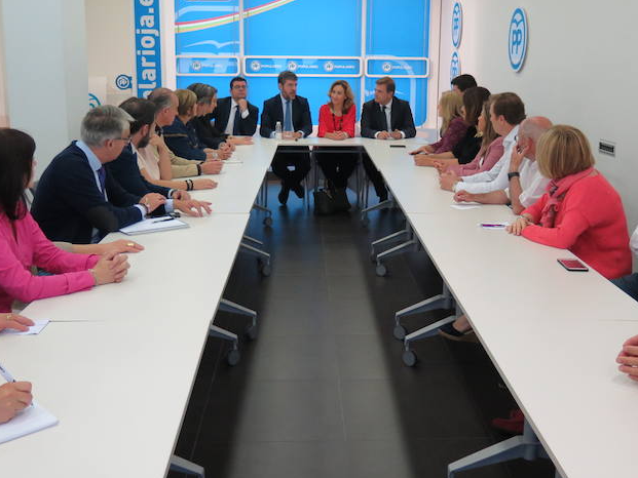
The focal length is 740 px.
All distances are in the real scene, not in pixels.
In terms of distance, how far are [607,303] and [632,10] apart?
2.85m

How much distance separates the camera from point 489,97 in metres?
5.76

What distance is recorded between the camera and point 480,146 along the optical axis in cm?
607

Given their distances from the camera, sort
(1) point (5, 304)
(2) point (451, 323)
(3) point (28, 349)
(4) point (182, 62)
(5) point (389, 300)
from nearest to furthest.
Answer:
(3) point (28, 349), (1) point (5, 304), (2) point (451, 323), (5) point (389, 300), (4) point (182, 62)

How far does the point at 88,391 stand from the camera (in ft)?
6.63

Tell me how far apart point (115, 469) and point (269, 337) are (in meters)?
2.81

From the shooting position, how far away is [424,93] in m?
11.5

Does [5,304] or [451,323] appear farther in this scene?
[451,323]

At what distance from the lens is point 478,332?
2.50 metres

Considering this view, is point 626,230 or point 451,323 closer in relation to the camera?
point 626,230

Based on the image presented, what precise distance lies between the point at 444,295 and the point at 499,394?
2.63ft

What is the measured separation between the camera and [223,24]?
36.0 feet

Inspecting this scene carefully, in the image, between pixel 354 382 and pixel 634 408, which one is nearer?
pixel 634 408

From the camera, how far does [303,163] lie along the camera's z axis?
8012 millimetres

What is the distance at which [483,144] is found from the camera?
18.1 ft

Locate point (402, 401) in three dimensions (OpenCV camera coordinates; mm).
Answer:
(409, 796, 3684)

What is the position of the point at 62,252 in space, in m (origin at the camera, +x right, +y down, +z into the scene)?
(-1.06, 0.06, 3.11)

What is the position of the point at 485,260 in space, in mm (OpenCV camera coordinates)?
(748, 94, 3328)

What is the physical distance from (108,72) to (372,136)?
563cm

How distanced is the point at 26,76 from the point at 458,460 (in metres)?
3.47

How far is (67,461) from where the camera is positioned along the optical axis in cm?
169

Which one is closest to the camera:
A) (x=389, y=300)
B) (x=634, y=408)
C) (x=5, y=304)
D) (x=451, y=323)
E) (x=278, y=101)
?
(x=634, y=408)

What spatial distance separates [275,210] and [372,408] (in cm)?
450
